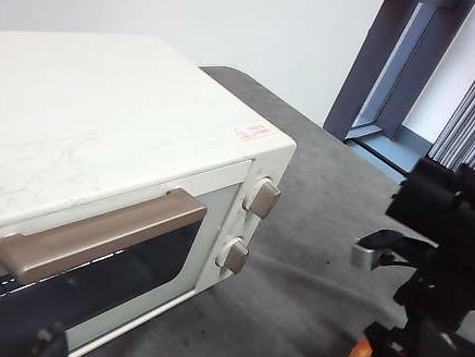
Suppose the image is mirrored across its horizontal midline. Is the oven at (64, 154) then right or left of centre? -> left
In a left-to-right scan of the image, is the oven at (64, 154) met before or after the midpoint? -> before
